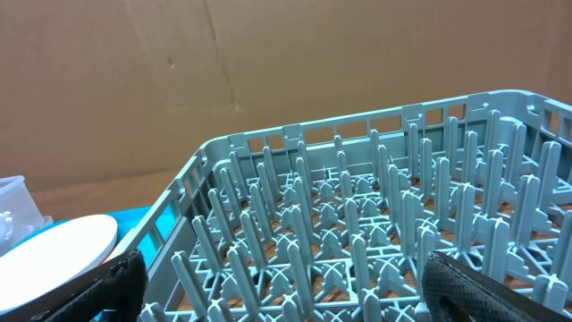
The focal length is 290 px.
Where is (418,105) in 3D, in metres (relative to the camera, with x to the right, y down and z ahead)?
(0.197, -0.080, 0.421)

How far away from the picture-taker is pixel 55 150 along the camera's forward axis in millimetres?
679

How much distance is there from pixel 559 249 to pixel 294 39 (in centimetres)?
46.3

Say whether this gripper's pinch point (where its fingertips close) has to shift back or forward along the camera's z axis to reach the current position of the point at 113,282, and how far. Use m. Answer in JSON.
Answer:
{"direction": "back", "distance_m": 0.017}

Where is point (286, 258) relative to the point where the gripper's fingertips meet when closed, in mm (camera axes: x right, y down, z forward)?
(3, 76, 230)

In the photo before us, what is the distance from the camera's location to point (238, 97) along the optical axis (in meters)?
0.585

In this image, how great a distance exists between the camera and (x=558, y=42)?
0.494 meters

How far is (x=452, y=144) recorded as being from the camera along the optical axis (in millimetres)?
402

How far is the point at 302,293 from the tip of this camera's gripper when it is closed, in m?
0.162

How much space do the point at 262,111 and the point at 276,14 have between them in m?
0.180

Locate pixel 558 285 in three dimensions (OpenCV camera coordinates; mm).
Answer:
(187, 86, 197)

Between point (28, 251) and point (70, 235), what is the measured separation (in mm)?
62

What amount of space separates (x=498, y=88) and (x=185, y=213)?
58.4 cm

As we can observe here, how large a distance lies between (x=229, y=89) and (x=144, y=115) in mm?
199

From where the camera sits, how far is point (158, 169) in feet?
2.218

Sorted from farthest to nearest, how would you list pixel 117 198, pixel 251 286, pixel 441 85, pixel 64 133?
1. pixel 64 133
2. pixel 117 198
3. pixel 441 85
4. pixel 251 286

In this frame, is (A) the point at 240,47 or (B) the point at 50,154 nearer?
(A) the point at 240,47

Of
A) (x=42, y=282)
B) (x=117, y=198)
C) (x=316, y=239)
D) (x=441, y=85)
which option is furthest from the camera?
(x=117, y=198)

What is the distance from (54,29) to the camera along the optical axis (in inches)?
21.82

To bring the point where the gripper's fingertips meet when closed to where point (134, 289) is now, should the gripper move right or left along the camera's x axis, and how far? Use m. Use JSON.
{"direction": "left", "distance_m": 0.046}

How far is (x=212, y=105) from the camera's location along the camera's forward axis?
597mm

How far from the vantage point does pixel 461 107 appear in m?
0.436

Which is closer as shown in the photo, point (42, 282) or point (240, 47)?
point (42, 282)

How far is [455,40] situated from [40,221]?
0.823m

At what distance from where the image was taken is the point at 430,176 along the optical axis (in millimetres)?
384

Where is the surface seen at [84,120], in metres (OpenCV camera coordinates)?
(-0.440, -0.087, 0.636)
